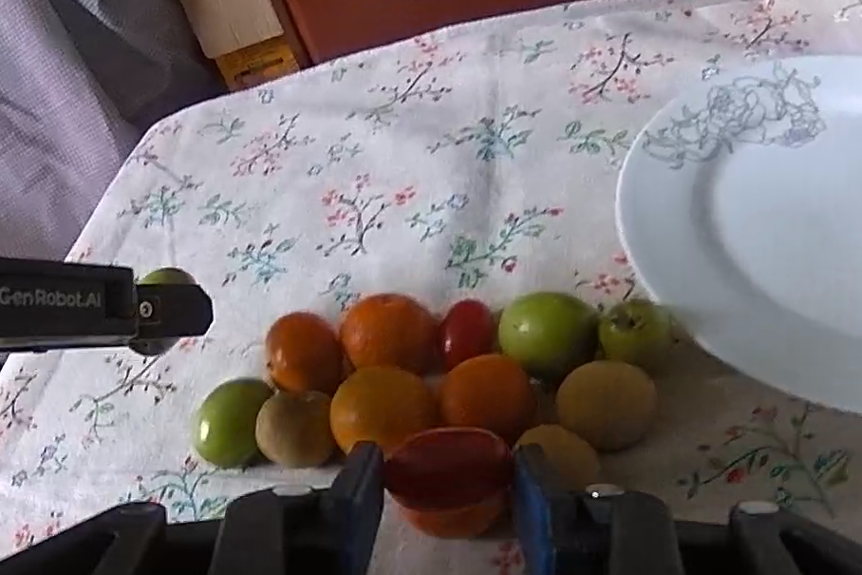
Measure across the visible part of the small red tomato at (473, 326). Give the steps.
Physical span: about 2.1 cm
Edges: (440, 342), (494, 317)
Apparent span = sqrt((494 - 440)^2 + (342 - 317)^2) = 60 px
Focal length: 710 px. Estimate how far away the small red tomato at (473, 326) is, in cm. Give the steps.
Depth = focal length * physical span / apparent span = 710 * 2.1 / 60 = 24.9 cm
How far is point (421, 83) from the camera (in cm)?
40.1
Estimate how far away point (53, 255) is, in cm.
62.2
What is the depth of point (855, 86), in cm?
27.9
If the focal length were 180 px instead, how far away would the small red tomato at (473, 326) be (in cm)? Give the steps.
Depth = focal length * physical span / apparent span = 180 * 2.1 / 60 = 6.3 cm
